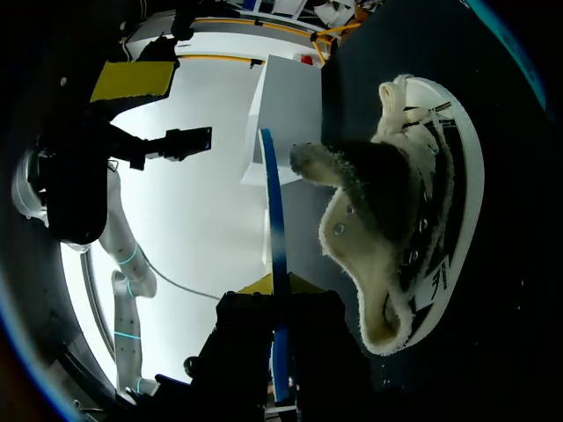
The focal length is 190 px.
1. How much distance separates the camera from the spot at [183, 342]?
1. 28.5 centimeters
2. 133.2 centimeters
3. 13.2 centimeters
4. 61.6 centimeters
2.
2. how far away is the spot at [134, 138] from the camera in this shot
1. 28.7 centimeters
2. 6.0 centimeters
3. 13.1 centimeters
3.
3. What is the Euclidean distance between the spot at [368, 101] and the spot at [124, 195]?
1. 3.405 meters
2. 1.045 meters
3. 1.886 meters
3.
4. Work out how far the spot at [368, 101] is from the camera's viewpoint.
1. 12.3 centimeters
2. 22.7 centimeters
2.
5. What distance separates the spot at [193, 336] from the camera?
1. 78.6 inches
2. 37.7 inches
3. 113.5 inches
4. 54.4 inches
4.
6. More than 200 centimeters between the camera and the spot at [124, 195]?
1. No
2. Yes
1.
